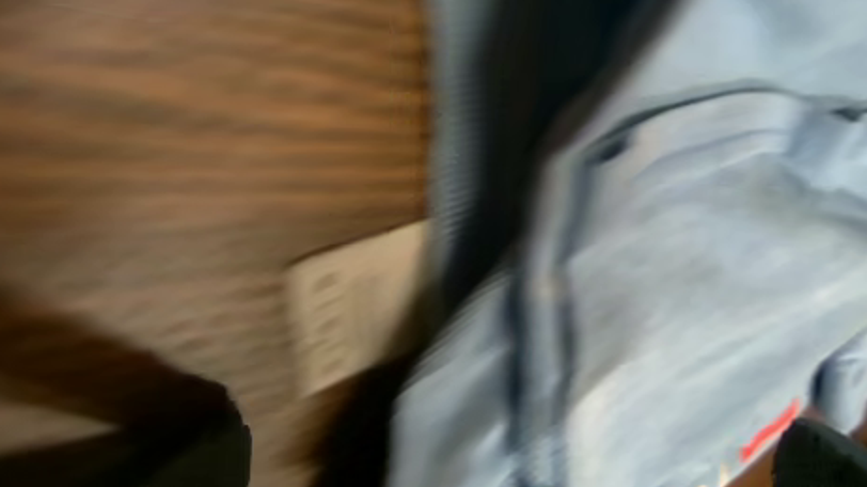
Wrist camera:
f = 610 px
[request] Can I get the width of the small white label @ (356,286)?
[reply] The true width of the small white label @ (356,286) is 2.3 centimetres.
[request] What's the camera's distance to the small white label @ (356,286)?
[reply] The estimated depth of the small white label @ (356,286) from the camera is 9.8 centimetres.
